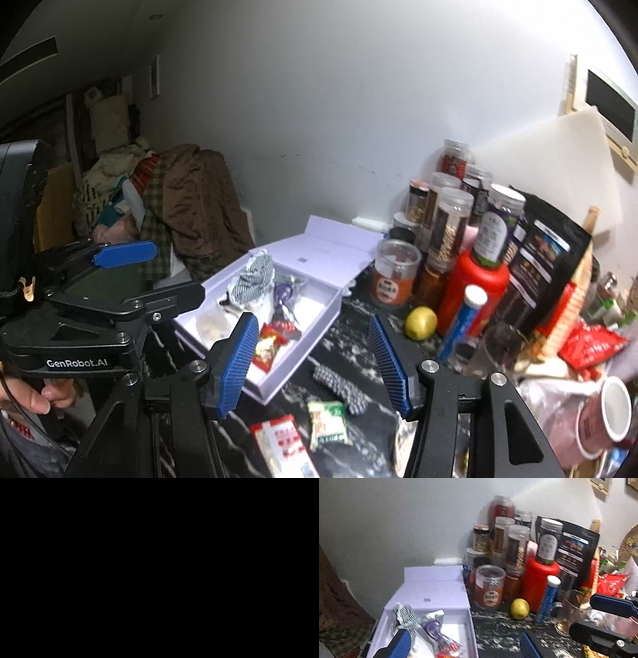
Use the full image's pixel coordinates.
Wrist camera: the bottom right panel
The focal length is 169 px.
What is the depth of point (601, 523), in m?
0.514
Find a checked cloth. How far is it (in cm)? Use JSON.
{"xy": [404, 617], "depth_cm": 35.3}
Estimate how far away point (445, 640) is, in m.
0.351
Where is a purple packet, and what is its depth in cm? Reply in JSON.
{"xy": [434, 629], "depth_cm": 36.6}
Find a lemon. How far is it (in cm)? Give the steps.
Location: (520, 608)
Endpoints: (520, 597), (520, 620)
Size in the image = 620 - 597 = 23 px
Real size: about 6.2 cm
Distance from the camera = focal length * real size / size in the image = 169 * 6.2 / 23 = 45.6 cm
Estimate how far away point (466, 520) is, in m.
0.592
